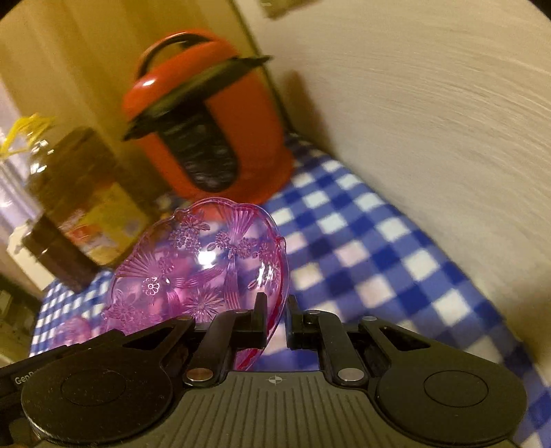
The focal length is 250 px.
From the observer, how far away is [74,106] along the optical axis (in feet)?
1.160

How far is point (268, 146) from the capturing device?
13.83 inches

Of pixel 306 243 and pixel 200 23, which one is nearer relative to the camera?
pixel 306 243

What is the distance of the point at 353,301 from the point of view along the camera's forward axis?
0.236 m

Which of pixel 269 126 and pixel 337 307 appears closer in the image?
pixel 337 307

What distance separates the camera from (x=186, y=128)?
276mm

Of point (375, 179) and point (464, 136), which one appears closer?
point (464, 136)

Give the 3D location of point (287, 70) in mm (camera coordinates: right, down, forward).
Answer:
(21, -285, 371)

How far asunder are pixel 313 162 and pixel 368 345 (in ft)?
1.234

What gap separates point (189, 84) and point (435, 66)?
0.269 m

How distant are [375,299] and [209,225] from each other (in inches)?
6.60

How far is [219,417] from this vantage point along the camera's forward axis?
43mm

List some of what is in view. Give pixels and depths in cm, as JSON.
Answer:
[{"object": "bottle", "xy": [79, 214], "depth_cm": 32.3}, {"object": "checked bench", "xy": [378, 255], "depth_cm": 25.6}, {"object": "cooker", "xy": [206, 120], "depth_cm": 27.6}]

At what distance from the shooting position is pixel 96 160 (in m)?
0.330

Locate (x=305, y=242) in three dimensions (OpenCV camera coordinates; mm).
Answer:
(37, 4, 311)

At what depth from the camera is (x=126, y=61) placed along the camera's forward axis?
1.149 ft

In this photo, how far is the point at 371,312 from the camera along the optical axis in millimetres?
222

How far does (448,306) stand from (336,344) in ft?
0.601
